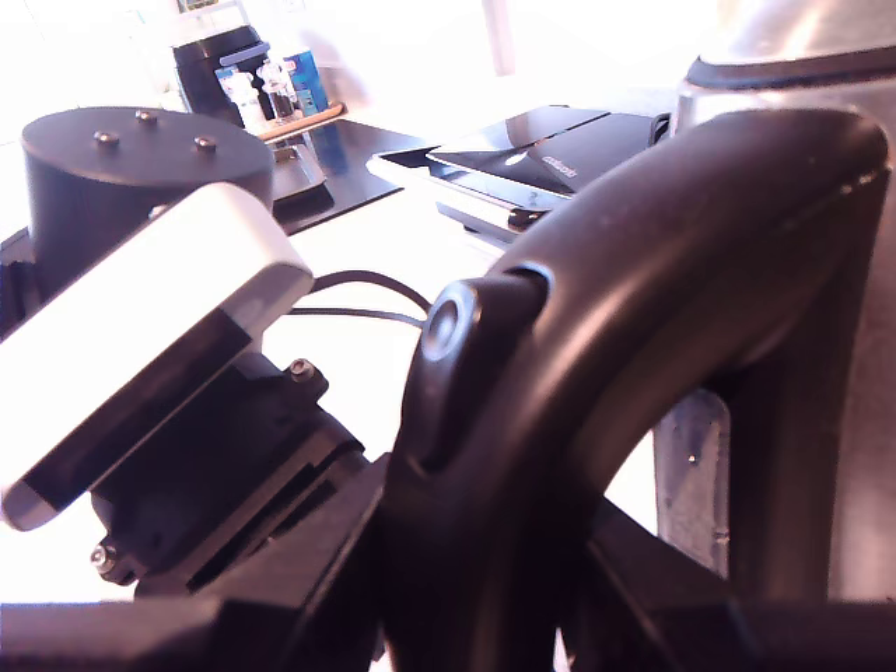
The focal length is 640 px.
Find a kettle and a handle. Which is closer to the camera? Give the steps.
Kettle: pixel (822, 518), depth: about 10.7 cm
Handle: pixel (686, 262), depth: about 7.8 cm
Depths: 7.8 < 10.7
Answer: handle
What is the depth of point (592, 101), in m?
0.707
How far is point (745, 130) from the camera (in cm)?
8.8
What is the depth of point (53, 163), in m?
0.135
